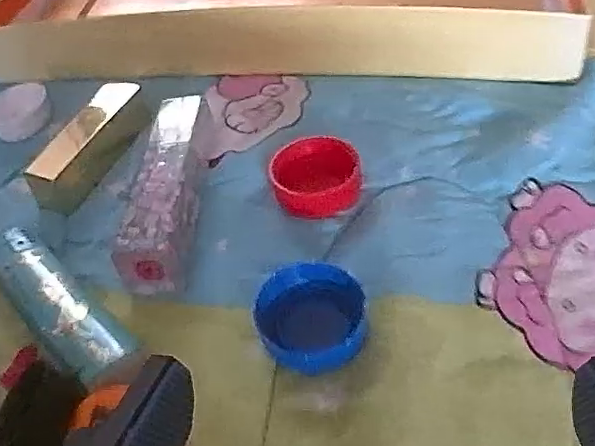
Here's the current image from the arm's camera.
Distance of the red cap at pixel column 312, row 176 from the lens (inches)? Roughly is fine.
8 inches
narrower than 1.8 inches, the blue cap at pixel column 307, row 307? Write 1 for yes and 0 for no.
1
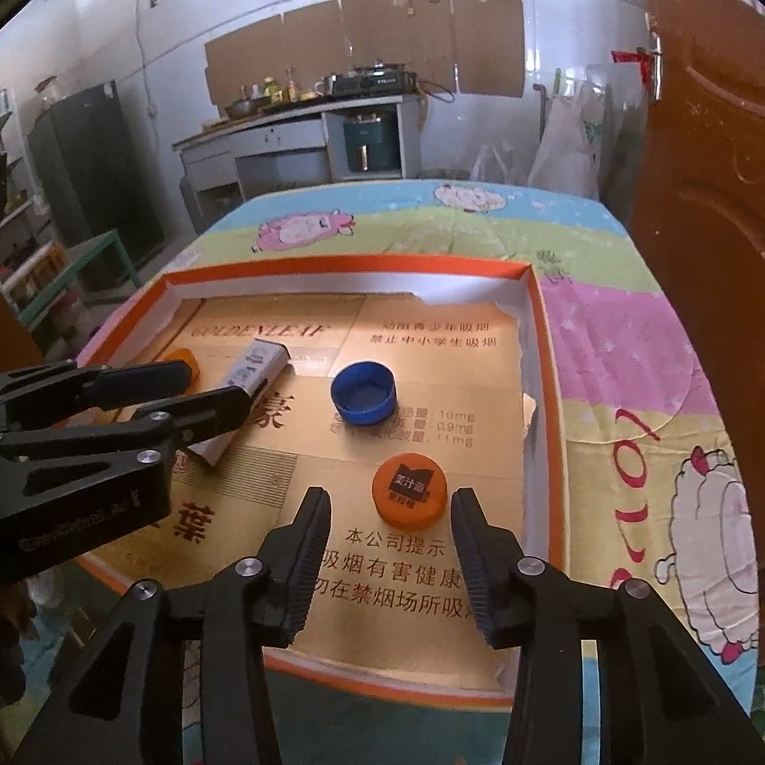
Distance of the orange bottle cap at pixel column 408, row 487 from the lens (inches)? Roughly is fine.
5 inches
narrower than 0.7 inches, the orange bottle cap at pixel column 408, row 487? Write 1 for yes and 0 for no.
0
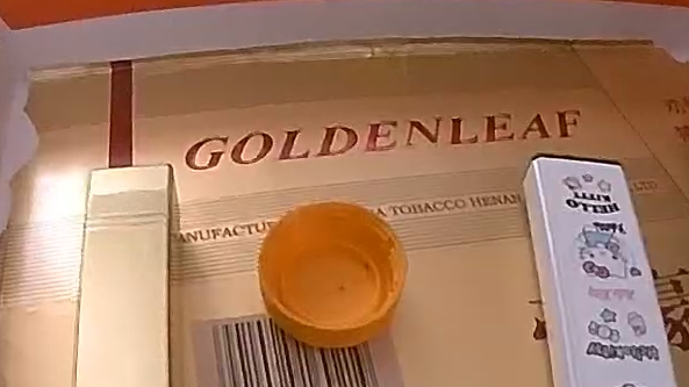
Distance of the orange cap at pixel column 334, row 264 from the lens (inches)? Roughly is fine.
6 inches
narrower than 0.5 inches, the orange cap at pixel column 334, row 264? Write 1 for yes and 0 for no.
0
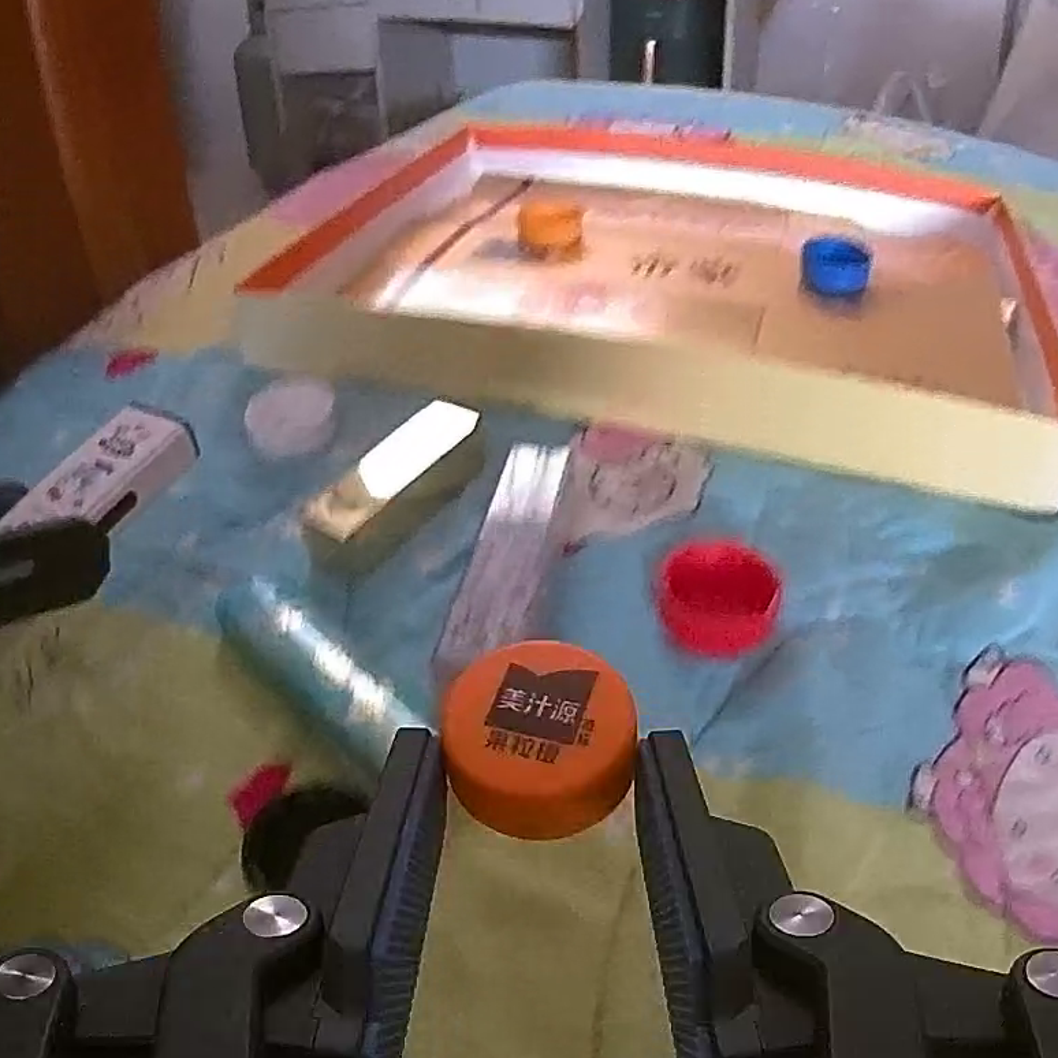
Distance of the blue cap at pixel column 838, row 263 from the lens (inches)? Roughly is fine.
13 inches
